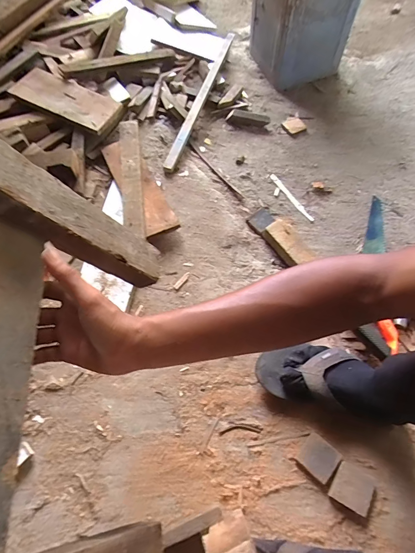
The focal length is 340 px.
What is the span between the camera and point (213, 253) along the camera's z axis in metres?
0.765

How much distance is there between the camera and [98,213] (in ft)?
1.346

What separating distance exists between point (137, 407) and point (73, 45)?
1.088m

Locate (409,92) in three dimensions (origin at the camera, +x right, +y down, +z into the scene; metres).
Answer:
(0.656, -0.597, 1.090)

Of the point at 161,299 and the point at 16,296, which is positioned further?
the point at 161,299

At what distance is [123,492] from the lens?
0.557 metres

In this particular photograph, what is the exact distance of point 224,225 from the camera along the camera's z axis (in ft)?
2.623

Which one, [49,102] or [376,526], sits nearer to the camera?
[376,526]

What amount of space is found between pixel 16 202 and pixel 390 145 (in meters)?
1.012

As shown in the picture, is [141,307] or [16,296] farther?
[141,307]

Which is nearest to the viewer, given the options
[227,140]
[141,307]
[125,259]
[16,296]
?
[16,296]

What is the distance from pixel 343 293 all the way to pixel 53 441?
0.555 m

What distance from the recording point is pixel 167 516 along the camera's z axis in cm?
53.8

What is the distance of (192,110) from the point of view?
3.124 ft

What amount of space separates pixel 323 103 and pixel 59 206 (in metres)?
0.951

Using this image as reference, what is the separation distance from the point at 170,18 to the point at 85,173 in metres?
0.707

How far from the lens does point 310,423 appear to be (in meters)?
0.599

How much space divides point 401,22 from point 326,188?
0.953 meters

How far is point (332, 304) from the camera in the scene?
33.5cm

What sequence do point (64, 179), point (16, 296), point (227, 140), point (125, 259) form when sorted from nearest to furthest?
point (16, 296) → point (125, 259) → point (64, 179) → point (227, 140)

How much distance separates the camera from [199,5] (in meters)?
1.295

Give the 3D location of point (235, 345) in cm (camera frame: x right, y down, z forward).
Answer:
(2.9, 7.2, 35.1)

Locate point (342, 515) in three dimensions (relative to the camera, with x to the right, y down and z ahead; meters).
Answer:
(0.214, 0.379, 0.532)
